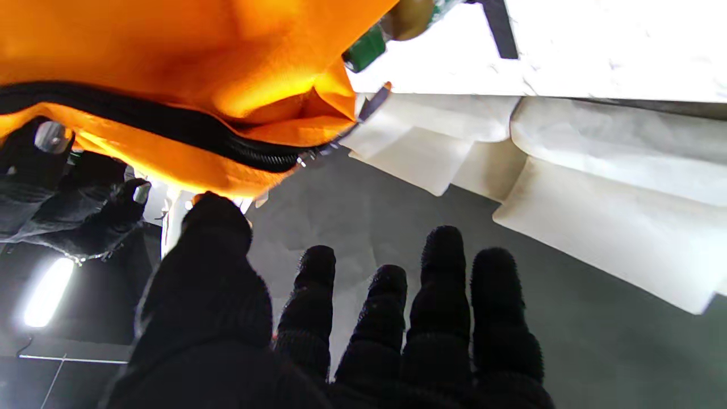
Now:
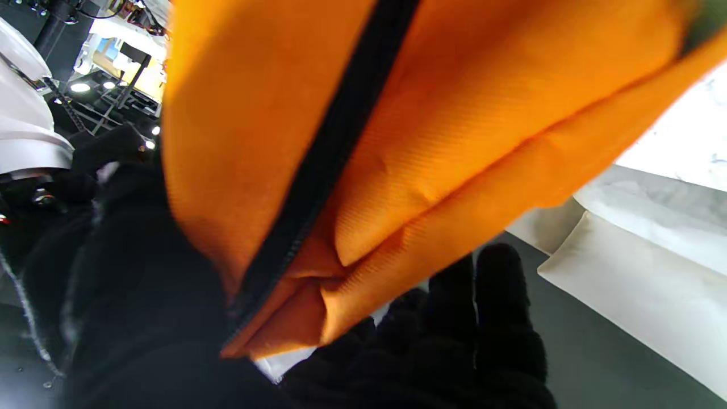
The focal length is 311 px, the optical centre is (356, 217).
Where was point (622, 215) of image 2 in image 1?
[561, 154]
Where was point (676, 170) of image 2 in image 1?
[586, 87]
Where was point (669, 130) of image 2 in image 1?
[568, 45]
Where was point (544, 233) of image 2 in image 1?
[494, 182]
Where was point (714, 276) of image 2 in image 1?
[646, 193]
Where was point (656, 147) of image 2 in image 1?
[563, 66]
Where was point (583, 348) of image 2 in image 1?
[543, 281]
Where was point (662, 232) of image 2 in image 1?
[596, 162]
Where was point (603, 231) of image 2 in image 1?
[547, 172]
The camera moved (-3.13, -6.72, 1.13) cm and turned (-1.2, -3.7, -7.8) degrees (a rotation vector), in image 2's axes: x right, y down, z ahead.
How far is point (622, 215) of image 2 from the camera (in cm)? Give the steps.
In image 1: (561, 154)
Lens distortion: small
With the camera's turn undone = (561, 154) rotated by (1.2, 3.7, 7.8) degrees = (600, 175)
Disparity in y = 175 - 215 = -40 px
Pixels from centre = 175 - 217 = -42 px
Depth = (focal length × move down - pixels from centre × move ahead) / disparity = (311 × (-6.72) - (-42) × 1.13) / (-40) = (-2089.92 - (-47.46)) / (-40) = -2042.46 / (-40) = 51.1 cm
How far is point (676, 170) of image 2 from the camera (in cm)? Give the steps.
In image 1: (586, 87)
Lens distortion: small
With the camera's turn undone = (586, 87) rotated by (1.2, 3.7, 7.8) degrees = (638, 108)
Disparity in y = 108 - 170 = -62 px
Pixels from centre = 108 - 217 = -109 px
Depth = (focal length × move down - pixels from centre × move ahead) / disparity = (311 × (-6.72) - (-109) × 1.13) / (-62) = (-2089.92 - (-123.17)) / (-62) = -1966.75 / (-62) = 31.7 cm
